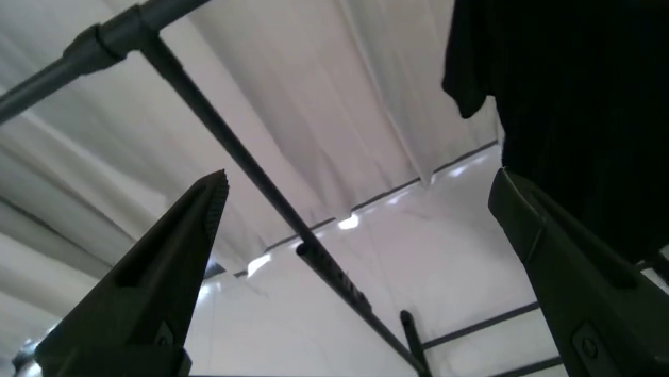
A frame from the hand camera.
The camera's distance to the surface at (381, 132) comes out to 53.2in.
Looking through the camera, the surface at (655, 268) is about 36.6in away.
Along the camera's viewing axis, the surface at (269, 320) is 54.0in out.
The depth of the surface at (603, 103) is 17.8in.
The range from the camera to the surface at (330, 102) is 48.2in.
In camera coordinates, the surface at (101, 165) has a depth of 42.6in.
